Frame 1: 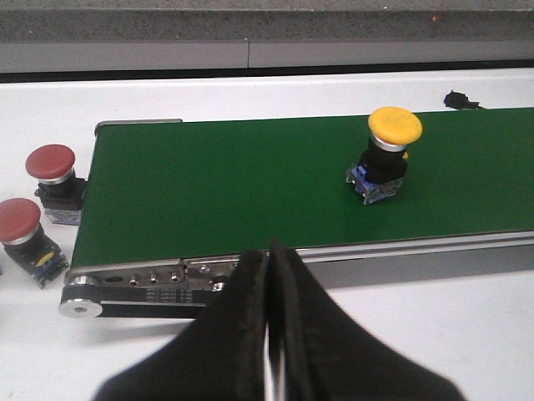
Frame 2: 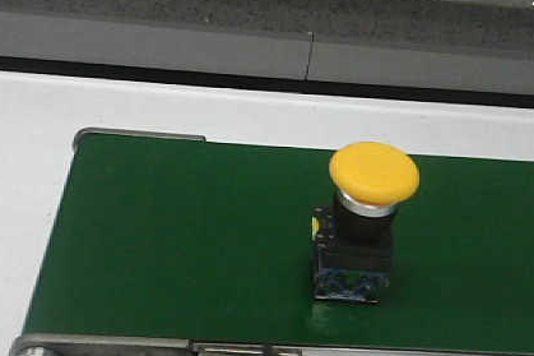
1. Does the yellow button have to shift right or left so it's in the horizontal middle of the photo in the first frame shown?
left
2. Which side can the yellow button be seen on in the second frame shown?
right
